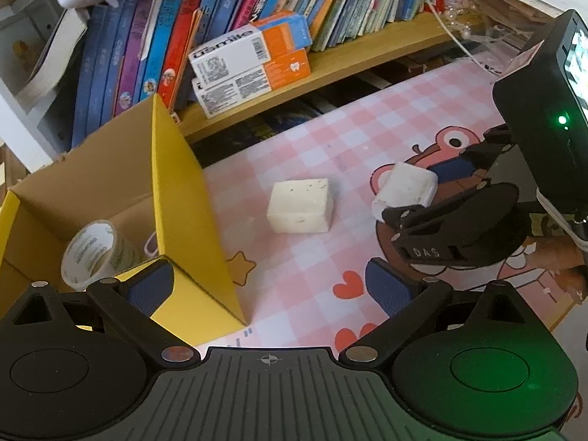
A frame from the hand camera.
Operator: Width across the white foam block at (301, 206), please. Give it in inches.
Robot: 2.2 inches
Operator: Let me check the distance from the yellow box at (135, 173) to the tape roll at (97, 253). Give it in inches.
Robot: 4.1 inches
Operator: Could you check which is nearer to the camera, the yellow box at (135, 173) or the white foam block at (301, 206)?
Robot: the white foam block
